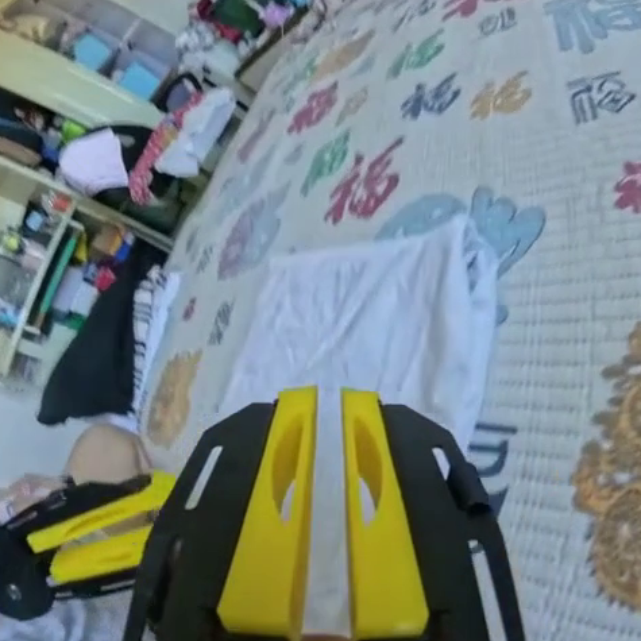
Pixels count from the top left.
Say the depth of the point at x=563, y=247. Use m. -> 0.24 m
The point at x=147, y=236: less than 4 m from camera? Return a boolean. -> True
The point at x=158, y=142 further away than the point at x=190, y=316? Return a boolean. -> True
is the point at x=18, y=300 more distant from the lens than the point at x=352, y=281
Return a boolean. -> True
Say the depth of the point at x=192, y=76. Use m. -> 1.71 m
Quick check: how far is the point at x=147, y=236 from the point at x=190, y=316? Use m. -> 2.13 m
